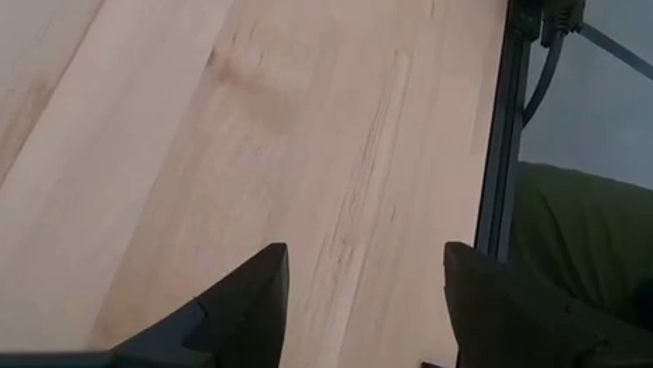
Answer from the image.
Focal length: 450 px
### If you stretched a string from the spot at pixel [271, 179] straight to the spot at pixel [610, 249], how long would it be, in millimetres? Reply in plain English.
477 mm or so.

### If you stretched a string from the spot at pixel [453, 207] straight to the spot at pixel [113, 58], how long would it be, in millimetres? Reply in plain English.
170 mm or so.

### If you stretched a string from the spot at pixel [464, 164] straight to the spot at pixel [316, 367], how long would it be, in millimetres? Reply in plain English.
129 mm or so.

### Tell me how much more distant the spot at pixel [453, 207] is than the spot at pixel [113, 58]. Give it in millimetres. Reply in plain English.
Something like 48 mm.

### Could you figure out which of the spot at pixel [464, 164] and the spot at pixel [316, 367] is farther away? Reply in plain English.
The spot at pixel [464, 164] is the farther one.

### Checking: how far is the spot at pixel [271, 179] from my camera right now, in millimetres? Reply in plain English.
I'd say 196 mm.

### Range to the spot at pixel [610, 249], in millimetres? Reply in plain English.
It's 512 mm away.

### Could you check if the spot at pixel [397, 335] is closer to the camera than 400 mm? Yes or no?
Yes

